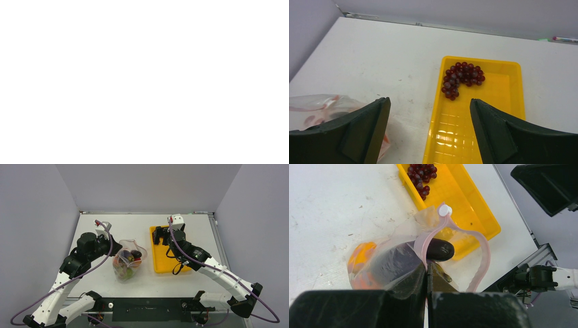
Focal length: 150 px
Prompt: Quick one: is the yellow tray at pixel (x=512, y=102) leftward of the tool tip? Reply YES or NO.
Response: NO

Prompt: How far ahead of your fingertips is the yellow tray at pixel (x=512, y=102), counting only the way the gripper faces? (in millimeters) A rough figure will do. Spell it out.
Response: One hundred fifty-nine millimetres

